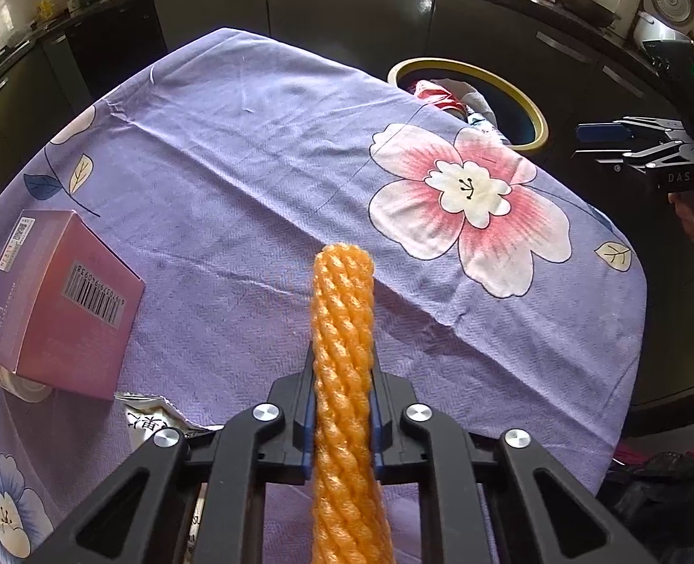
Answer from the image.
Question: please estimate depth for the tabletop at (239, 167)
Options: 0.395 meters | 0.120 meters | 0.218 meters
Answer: 0.218 meters

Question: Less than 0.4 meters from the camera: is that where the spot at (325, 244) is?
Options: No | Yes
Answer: Yes

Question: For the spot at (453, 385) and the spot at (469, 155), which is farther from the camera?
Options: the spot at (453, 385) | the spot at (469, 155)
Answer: the spot at (469, 155)

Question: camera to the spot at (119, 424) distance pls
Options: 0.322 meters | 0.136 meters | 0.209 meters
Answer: 0.136 meters

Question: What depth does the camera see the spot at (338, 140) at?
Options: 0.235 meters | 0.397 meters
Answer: 0.235 meters

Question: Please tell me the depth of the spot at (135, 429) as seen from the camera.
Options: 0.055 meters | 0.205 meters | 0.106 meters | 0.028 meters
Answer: 0.106 meters

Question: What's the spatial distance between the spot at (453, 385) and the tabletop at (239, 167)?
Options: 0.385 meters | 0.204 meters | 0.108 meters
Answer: 0.204 meters

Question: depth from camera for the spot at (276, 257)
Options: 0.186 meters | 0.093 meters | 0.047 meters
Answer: 0.186 meters

